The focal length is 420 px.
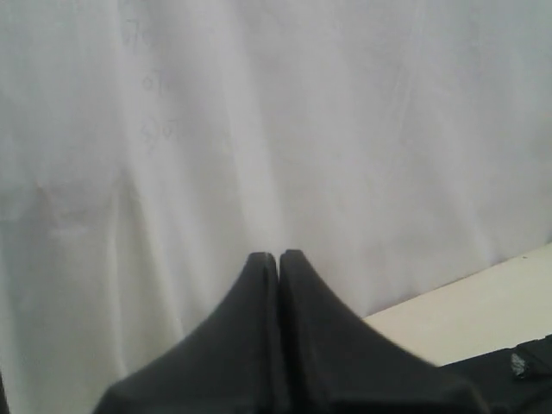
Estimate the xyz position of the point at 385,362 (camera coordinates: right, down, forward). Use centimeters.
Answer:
(1.6, 2.5, 6.2)

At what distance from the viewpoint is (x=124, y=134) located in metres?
0.605

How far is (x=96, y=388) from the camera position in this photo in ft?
2.051

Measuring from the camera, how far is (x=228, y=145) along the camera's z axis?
26.81 inches

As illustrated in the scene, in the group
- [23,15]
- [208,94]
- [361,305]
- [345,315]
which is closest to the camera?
[345,315]

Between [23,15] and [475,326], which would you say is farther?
[475,326]

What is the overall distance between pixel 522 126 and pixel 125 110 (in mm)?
813

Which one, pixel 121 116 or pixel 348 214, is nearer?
pixel 121 116

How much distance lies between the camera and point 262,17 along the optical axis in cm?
69.2

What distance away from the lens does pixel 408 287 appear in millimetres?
827

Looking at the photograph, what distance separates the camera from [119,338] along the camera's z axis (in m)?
0.628

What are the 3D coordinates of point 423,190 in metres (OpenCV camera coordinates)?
(0.291, 0.005, 0.831)

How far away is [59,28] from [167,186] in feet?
0.839

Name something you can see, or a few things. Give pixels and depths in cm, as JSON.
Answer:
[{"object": "case", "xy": [517, 372], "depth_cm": 46.9}]

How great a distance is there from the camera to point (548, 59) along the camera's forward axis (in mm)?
947

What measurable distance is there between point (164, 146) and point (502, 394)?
1.748 ft

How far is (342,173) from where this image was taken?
761 mm

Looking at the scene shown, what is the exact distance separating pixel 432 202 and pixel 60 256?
658 millimetres
